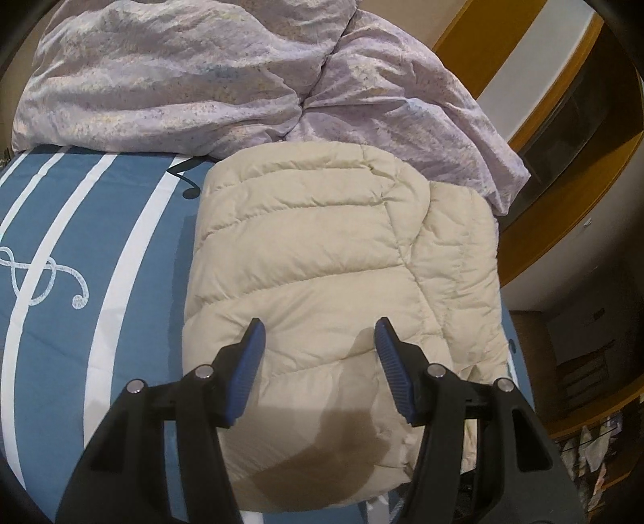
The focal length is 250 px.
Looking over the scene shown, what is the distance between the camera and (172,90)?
24.7cm

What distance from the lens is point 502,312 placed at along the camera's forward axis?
1.582 ft

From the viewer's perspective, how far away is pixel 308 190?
164 mm

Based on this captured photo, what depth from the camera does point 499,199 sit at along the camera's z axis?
1.526 ft

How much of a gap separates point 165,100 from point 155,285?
277mm

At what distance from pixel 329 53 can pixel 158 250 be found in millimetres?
384

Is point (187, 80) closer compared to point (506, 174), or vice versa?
point (187, 80)

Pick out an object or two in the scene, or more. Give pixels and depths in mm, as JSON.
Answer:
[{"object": "cream quilted puffer jacket", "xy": [314, 258], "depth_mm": 140}, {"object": "crumpled lilac duvet", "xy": [201, 81], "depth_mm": 252}]

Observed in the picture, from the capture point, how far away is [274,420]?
0.105m

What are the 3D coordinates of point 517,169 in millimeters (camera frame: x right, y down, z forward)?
(498, -236, 445)

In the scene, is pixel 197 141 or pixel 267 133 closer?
pixel 197 141

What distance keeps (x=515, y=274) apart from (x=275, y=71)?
1734mm

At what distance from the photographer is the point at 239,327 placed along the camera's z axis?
12.5 cm

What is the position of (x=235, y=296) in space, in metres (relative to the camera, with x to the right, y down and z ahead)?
(-0.048, 0.018, 0.134)

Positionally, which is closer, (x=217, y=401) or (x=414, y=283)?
(x=217, y=401)

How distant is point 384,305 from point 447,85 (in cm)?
40.3

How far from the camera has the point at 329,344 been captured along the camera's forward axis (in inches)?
4.76

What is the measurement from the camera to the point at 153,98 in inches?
9.62
